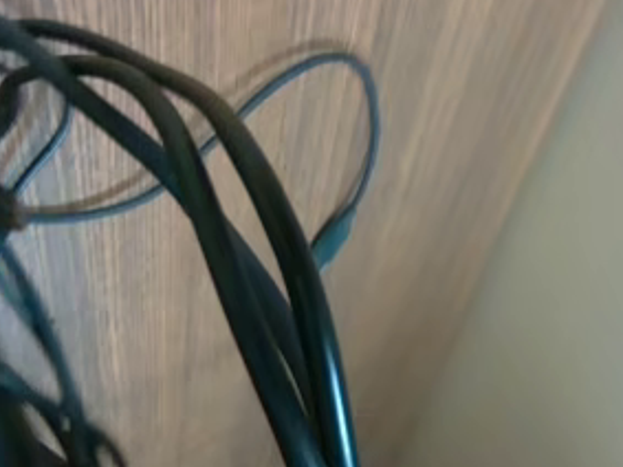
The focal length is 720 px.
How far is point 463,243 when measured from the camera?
1.953ft

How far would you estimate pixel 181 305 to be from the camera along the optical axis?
379mm

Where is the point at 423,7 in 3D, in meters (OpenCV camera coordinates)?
(0.056, -0.111, 0.359)

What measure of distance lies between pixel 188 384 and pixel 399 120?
0.662 ft

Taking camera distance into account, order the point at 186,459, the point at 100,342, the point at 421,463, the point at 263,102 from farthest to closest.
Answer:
1. the point at 421,463
2. the point at 186,459
3. the point at 100,342
4. the point at 263,102

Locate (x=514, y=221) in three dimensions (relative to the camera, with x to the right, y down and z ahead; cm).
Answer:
(17.9, -1.0, 62.3)

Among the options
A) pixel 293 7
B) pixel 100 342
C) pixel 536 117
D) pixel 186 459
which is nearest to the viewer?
pixel 293 7

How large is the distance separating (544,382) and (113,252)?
0.484 metres

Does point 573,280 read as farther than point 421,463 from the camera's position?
No

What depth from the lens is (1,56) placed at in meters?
0.232

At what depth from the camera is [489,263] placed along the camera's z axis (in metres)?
0.663

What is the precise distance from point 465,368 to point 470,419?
68 mm

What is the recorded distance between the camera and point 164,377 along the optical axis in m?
0.411

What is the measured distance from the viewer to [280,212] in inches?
3.48

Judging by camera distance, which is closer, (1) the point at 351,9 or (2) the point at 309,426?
(2) the point at 309,426

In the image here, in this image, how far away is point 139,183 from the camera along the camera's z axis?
306 millimetres

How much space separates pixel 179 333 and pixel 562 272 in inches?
14.11

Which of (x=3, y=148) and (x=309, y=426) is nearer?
(x=309, y=426)

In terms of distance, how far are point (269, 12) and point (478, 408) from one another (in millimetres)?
573

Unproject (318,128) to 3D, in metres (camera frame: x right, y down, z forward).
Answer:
(0.004, -0.052, 0.364)

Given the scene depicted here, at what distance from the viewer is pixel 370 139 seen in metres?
0.401

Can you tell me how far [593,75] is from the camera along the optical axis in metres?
0.519

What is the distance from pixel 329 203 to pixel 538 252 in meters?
0.278
